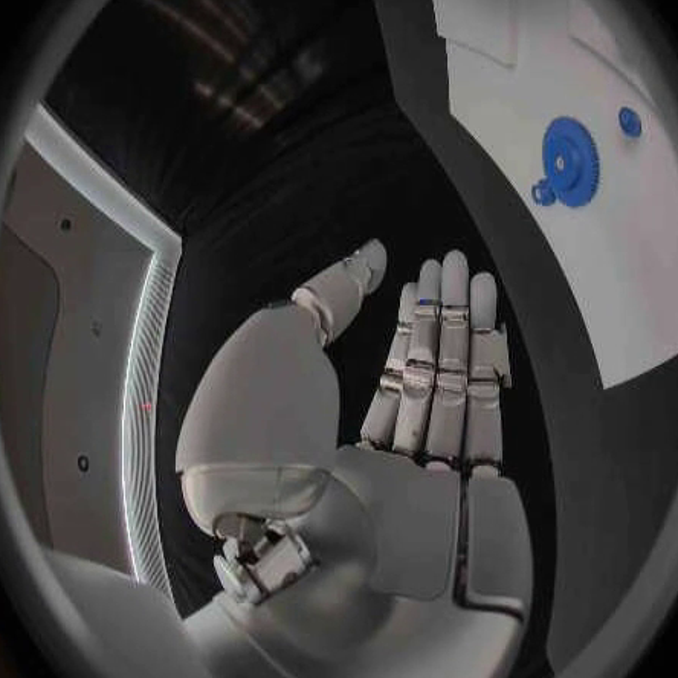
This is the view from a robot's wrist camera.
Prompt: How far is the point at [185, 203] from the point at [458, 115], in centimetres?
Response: About 172.2cm, straight-line.

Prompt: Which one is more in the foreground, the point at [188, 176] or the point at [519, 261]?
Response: Looks like the point at [519, 261].

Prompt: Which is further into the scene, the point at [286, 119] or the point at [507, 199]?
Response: The point at [286, 119] is deeper.

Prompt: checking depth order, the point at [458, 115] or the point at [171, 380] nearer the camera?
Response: Closer: the point at [458, 115]

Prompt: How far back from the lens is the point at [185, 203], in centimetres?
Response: It's roughly 116.3cm from the lens.

